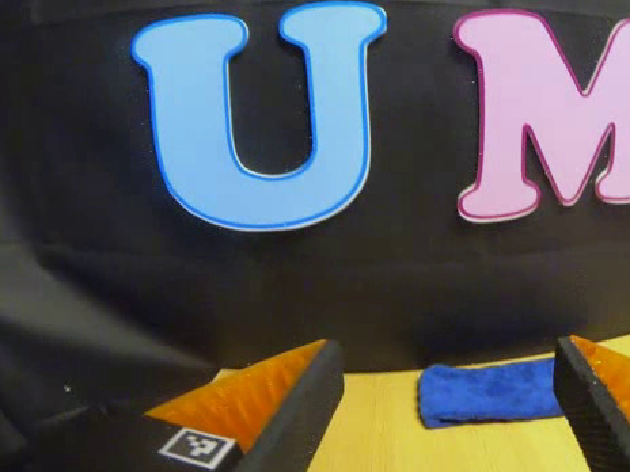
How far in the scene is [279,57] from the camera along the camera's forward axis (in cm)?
51.1

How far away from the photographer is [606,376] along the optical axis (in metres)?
0.101

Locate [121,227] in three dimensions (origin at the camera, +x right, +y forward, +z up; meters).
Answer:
(-0.298, 0.624, 0.000)

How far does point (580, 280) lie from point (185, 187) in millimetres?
605

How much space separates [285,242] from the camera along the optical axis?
1.998 ft

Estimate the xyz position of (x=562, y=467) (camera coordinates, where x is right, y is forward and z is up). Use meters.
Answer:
(0.265, 0.408, -0.350)

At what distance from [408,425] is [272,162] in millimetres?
468

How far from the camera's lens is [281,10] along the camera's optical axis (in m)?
0.490

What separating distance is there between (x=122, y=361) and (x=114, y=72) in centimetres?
54.9

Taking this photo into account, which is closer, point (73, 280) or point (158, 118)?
point (158, 118)

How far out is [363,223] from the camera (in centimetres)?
58.5

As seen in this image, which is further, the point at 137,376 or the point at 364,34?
the point at 137,376

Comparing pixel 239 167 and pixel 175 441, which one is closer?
pixel 175 441

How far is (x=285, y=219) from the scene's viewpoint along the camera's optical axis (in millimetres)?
580

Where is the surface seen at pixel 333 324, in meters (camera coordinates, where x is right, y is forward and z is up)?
(0.023, 0.680, -0.160)

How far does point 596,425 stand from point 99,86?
0.657 metres

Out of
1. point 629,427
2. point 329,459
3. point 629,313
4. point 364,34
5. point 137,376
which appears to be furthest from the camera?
point 137,376

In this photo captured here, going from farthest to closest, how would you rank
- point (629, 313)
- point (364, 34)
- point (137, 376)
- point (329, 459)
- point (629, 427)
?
point (137, 376), point (629, 313), point (329, 459), point (364, 34), point (629, 427)

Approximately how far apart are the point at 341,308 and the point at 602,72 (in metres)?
0.546

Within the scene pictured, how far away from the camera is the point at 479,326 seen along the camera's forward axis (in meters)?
0.651

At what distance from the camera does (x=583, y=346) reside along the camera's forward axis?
122 mm

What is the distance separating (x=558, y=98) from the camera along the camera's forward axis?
47.2 centimetres

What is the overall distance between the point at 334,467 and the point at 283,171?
45.5cm
